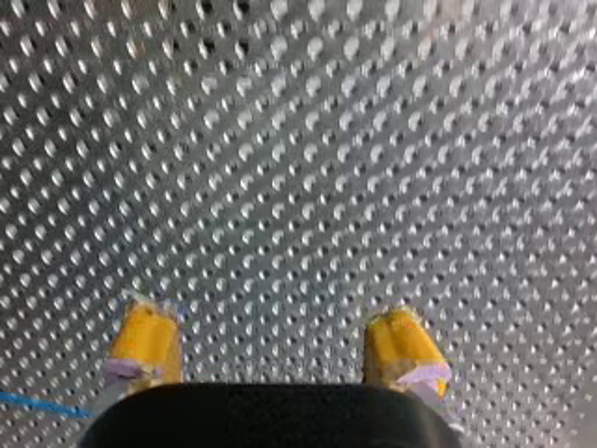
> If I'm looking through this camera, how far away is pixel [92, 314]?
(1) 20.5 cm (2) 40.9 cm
(2) 40.9 cm
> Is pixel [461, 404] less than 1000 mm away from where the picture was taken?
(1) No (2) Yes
(2) Yes
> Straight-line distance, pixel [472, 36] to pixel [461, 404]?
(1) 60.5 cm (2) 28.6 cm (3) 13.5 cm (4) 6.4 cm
(2) 28.6 cm
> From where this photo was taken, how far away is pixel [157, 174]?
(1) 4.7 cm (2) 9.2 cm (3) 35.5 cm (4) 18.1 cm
(3) 35.5 cm
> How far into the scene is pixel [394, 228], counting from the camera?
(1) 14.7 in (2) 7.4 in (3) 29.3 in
(1) 14.7 in
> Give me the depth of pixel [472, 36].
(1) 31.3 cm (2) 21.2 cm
(1) 31.3 cm
